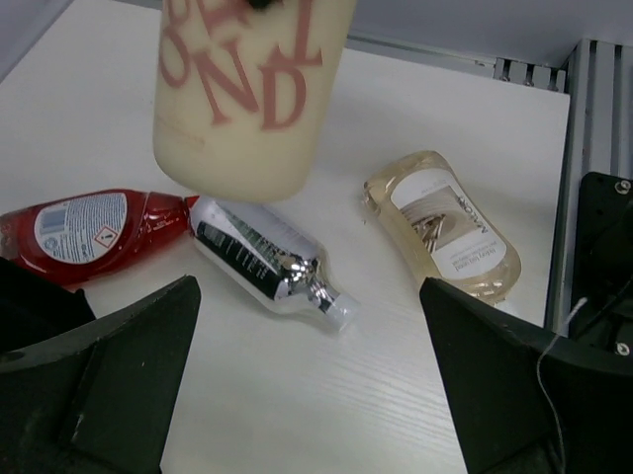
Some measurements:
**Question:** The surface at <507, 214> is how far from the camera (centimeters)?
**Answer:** 40.0 cm

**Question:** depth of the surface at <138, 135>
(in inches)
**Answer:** 18.2 in

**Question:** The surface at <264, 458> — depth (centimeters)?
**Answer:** 31.7 cm

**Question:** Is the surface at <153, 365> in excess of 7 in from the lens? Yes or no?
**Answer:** no

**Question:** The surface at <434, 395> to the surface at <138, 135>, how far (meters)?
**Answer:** 0.430 m

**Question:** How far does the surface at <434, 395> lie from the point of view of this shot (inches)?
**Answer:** 13.1 in

